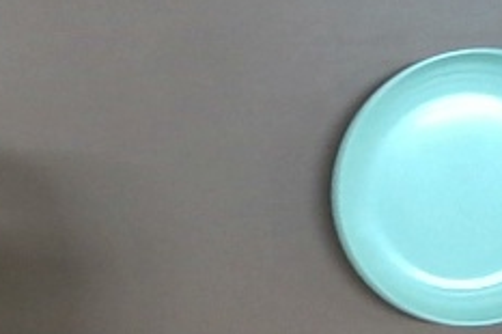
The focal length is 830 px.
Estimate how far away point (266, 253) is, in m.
0.627
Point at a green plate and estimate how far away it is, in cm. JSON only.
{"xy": [479, 162], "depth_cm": 60.3}
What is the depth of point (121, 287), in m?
0.636
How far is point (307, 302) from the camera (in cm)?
63.1
